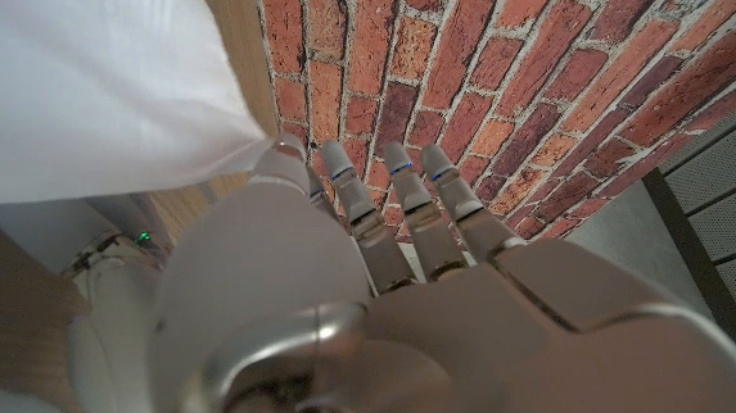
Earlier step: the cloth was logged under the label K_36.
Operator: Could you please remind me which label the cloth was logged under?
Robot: The cloth was logged under the label K_36.
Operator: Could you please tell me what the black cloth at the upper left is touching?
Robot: The cloth is white, and it's touching the robot's thumb.
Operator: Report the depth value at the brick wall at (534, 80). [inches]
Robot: Close to 19.8 inches.
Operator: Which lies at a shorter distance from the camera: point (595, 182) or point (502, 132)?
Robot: Point (502, 132) sits closer.
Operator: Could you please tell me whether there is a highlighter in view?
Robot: No, there isn't.
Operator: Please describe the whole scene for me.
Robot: A pale robotic hand with jointed fingers reaches forward in the foreground. White fabric hangs at the upper left near a wood-toned surface, and a brick-patterned surface fills much of the background. Grey perforated panels with dark edges are visible on the right.
